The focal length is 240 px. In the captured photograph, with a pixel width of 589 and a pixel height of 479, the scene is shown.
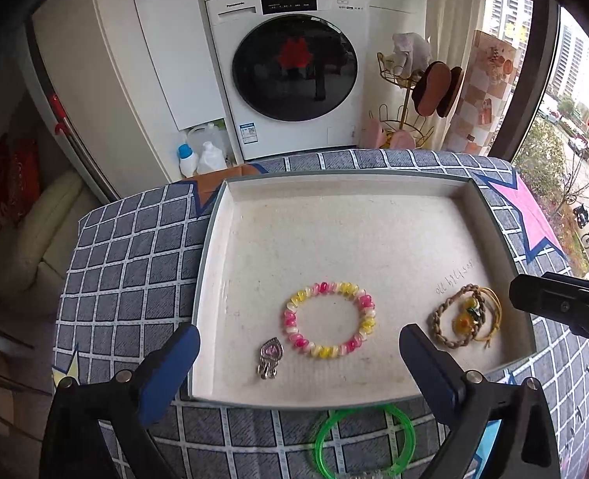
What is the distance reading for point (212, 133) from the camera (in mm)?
1010

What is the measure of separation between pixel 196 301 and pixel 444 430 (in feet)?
0.762

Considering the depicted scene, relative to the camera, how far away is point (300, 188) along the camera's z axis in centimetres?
25.6

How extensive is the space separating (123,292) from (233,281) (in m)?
0.141

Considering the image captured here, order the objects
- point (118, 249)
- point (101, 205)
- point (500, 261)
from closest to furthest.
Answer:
point (500, 261) → point (118, 249) → point (101, 205)

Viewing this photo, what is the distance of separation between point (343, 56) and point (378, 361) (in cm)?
101.3

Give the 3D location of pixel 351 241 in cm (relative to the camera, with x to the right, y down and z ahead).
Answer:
(5.5, 0.1, 22.7)

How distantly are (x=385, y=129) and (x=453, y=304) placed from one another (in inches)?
40.11

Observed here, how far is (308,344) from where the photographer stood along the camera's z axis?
173mm

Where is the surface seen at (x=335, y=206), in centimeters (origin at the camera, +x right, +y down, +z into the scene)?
(4.4, -3.6, 25.4)

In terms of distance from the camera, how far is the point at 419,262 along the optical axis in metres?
0.207

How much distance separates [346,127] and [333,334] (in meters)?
1.096

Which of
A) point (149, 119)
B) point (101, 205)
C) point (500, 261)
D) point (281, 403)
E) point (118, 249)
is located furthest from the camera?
point (101, 205)

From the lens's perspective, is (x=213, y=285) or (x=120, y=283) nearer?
(x=213, y=285)

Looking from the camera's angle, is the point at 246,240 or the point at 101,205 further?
the point at 101,205

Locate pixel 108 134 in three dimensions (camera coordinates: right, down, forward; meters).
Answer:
(-0.635, -0.371, 0.585)

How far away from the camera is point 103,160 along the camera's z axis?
0.657 m

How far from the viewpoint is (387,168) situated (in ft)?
0.942

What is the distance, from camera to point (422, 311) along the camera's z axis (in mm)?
181

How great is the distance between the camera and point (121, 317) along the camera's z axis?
0.664ft

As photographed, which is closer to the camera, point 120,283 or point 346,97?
point 120,283

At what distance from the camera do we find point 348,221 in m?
0.241

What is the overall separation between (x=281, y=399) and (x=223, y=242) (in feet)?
0.511
